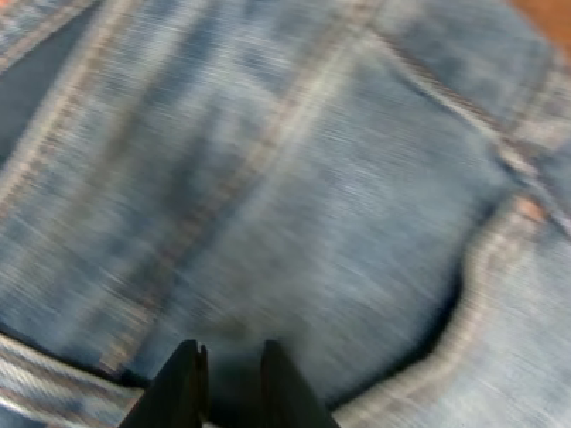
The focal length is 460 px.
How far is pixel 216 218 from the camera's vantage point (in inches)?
4.17

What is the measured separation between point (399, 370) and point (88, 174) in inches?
3.58

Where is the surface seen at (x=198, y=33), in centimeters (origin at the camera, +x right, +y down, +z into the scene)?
(-1.9, -4.0, 9.9)

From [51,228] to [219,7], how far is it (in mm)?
60

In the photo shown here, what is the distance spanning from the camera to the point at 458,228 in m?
0.13

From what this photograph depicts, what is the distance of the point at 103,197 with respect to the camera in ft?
0.31

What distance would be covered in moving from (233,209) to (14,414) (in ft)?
0.21

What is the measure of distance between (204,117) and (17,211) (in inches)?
1.74

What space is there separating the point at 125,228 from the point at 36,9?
0.05 m

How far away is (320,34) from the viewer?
109 millimetres

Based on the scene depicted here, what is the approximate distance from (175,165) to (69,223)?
0.085 ft

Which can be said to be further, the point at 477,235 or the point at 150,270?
the point at 477,235

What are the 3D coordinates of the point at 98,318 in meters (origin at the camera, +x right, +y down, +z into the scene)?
(-0.040, 0.022, 0.095)

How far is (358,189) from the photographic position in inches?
4.63

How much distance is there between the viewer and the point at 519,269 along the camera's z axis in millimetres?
134

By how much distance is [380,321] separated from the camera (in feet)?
0.40

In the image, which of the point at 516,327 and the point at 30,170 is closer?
the point at 30,170

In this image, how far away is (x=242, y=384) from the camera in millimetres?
109

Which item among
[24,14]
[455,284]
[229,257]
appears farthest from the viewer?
[455,284]

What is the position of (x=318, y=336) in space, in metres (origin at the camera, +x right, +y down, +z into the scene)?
(0.008, 0.030, 0.116)

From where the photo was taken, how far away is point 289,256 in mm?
113

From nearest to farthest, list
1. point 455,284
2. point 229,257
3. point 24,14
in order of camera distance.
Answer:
point 24,14 < point 229,257 < point 455,284
